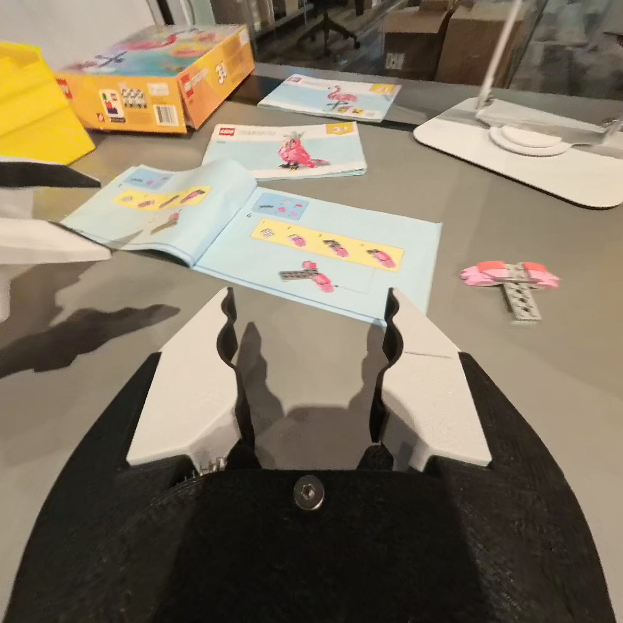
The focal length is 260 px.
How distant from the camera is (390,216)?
256 millimetres

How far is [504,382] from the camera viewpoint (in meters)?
0.166

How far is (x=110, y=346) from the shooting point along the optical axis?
7.74 inches

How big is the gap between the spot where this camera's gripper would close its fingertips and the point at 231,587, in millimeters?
127

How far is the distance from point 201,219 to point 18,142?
267 mm

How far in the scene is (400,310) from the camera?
0.111m

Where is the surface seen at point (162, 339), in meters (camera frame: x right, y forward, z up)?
(-0.113, 0.198, -0.021)

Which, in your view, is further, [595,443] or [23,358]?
[23,358]

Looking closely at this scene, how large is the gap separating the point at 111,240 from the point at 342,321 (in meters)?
0.244

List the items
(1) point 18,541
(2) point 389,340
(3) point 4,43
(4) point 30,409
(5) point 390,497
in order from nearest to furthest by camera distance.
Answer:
(5) point 390,497 → (2) point 389,340 → (1) point 18,541 → (4) point 30,409 → (3) point 4,43

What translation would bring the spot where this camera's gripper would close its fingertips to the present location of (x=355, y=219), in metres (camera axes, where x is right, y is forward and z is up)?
(0.043, 0.103, 0.076)

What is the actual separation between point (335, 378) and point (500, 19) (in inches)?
110.90

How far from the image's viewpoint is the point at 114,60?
36.7cm

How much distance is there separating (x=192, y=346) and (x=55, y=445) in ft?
0.501

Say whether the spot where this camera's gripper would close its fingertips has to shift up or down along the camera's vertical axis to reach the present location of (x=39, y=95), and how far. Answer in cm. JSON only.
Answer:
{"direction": "up", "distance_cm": 23.1}

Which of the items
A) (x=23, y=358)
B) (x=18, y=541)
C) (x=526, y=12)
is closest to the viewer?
(x=18, y=541)

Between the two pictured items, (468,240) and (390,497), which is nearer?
(390,497)

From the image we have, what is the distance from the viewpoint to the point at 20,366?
0.192 meters

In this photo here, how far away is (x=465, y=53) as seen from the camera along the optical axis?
6.373ft

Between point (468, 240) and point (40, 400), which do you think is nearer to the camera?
point (40, 400)

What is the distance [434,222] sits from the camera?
0.249 m

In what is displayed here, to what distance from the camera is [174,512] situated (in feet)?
0.156

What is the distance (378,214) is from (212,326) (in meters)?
0.215

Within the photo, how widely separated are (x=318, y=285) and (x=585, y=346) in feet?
0.618

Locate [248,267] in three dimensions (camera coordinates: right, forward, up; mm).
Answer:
(-56, 230, 39)

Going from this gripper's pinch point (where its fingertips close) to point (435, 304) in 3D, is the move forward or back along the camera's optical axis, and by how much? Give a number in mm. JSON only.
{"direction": "forward", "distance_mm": 47}

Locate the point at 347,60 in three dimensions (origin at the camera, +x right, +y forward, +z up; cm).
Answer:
(36.1, 262.8, 252.1)
